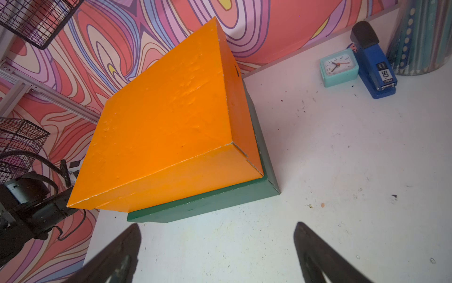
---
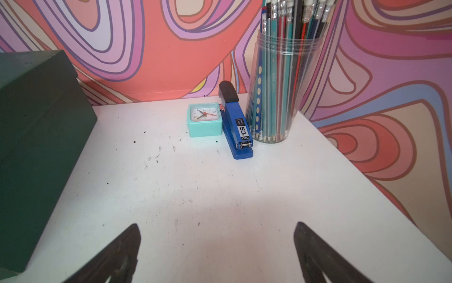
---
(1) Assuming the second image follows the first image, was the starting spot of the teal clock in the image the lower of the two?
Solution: No.
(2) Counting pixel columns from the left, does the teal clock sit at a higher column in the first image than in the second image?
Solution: Yes.
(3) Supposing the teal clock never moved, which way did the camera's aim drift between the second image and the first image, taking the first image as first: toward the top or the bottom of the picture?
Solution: The top.
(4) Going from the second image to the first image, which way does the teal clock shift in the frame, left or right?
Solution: Right.
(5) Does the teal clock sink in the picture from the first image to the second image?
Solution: Yes.
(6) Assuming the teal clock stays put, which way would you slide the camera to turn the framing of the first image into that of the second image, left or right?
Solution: Right.
